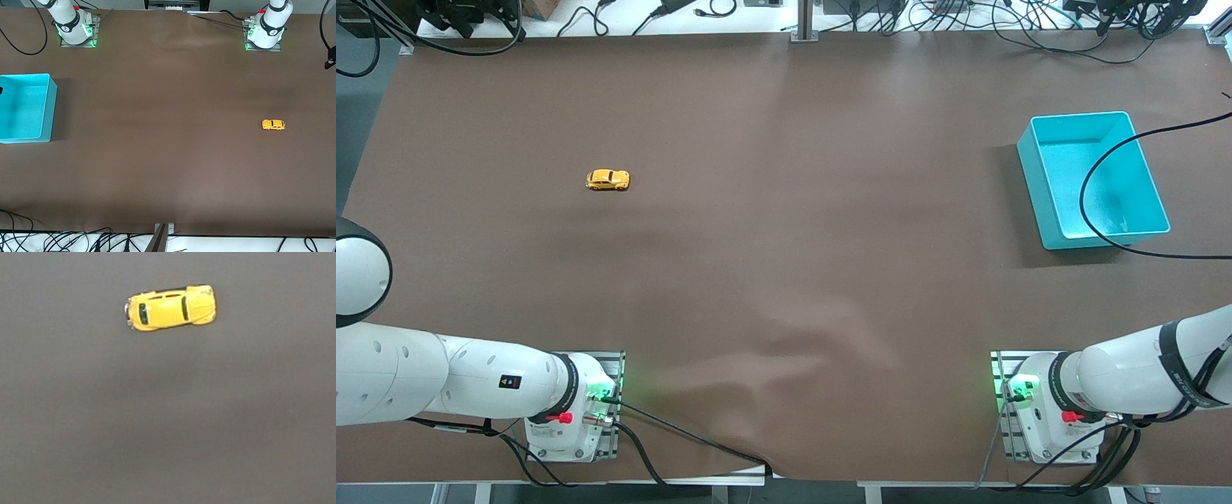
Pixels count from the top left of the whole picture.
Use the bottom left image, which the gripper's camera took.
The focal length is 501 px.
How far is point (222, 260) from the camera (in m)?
0.620
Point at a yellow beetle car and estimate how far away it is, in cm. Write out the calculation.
Position in the image: (169, 307)
Opposite edges: (127, 314), (215, 302)
Span in the image = sqrt((215 - 127)^2 + (314 - 302)^2) = 89 px
Real span: about 10.7 cm
Distance = focal length * real span / span in the image = 501 * 10.7 / 89 = 60.2 cm
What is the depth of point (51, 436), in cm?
64.7
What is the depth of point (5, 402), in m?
0.637
